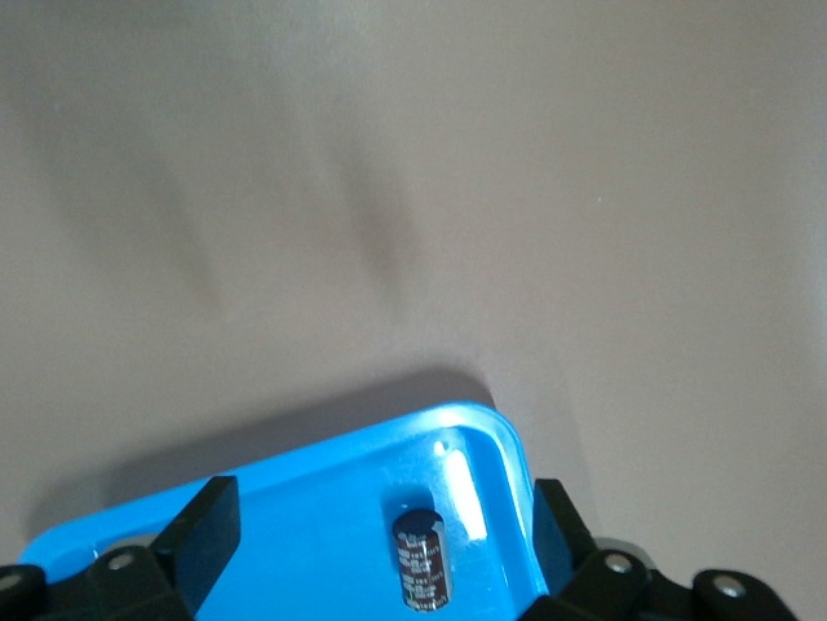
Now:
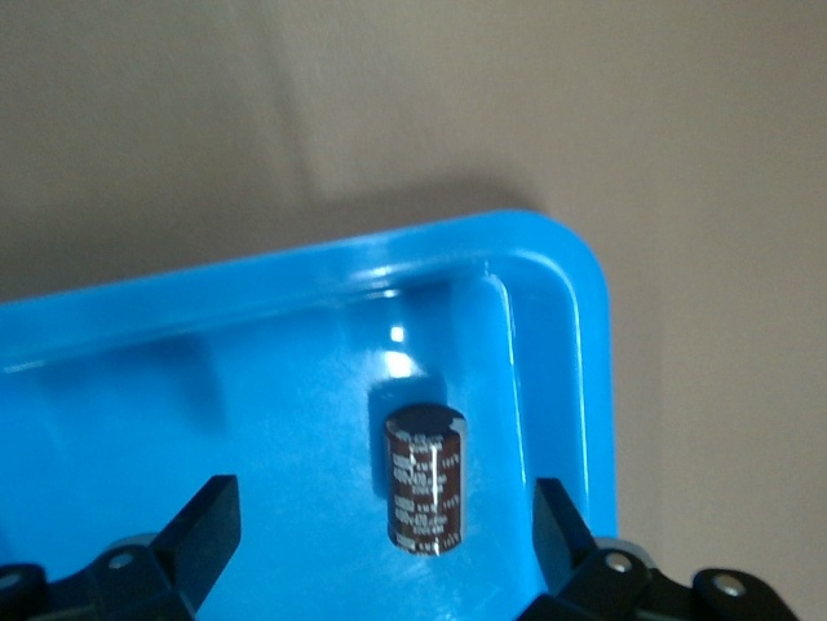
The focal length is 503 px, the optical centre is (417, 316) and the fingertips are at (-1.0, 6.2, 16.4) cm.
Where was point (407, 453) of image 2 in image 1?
[405, 547]
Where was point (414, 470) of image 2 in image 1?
[410, 558]
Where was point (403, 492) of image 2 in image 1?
[406, 571]
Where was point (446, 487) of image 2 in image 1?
[432, 567]
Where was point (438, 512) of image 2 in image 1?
[429, 584]
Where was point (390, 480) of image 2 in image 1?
[398, 564]
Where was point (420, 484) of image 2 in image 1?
[415, 566]
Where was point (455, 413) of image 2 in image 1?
[437, 517]
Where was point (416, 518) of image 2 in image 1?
[416, 587]
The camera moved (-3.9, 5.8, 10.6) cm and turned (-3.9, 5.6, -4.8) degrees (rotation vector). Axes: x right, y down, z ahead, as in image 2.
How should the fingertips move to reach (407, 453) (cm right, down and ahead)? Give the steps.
In image 1: (405, 547)
Lens distortion: small
Corrected for the turn = (405, 547) rotated by (3.9, -5.6, 4.8) degrees = (339, 505)
Shift in x = 339 - 407 = -68 px
Pixels from centre = 339 - 417 = -78 px
Depth = (focal length × move right - pixels from centre × move ahead) / shift = (503 × (-3.9) - (-78) × 10.6) / (-68) = (-1961.7 - (-826.8)) / (-68) = -1134.9 / (-68) = 16.7 cm
Right of the camera = (x - centre x) × depth / focal length = (407 - 417) × 16.7 / 503 = -0.3 cm
Down from the camera = (y - centre y) × depth / focal length = (453 - 316) × 16.7 / 503 = 4.5 cm
From the fingertips = (right, down, depth) - fingertips = (-0.3, 4.5, 16.7) - (-1.0, 6.2, 16.4) = (0.7, -1.7, 0.3) cm
If I closed now, would that point be between the fingertips? maybe
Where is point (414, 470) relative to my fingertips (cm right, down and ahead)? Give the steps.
In image 1: (410, 558)
Lens distortion: small
Corrected for the turn = (410, 558) rotated by (3.9, -5.6, 4.8) degrees = (343, 515)
Shift in x = 343 - 414 = -71 px
Pixels from centre = 343 - 417 = -74 px
Depth = (focal length × move right - pixels from centre × move ahead) / shift = (503 × (-3.9) - (-74) × 10.6) / (-71) = (-1961.7 - (-784.4)) / (-71) = -1177.3 / (-71) = 16.6 cm
Right of the camera = (x - centre x) × depth / focal length = (414 - 417) × 16.6 / 503 = -0.1 cm
Down from the camera = (y - centre y) × depth / focal length = (470 - 316) × 16.6 / 503 = 5.1 cm
From the fingertips = (right, down, depth) - fingertips = (-0.1, 5.1, 16.6) - (-1.0, 6.2, 16.4) = (0.9, -1.1, 0.2) cm
If I closed now, would that point be between the fingertips? maybe
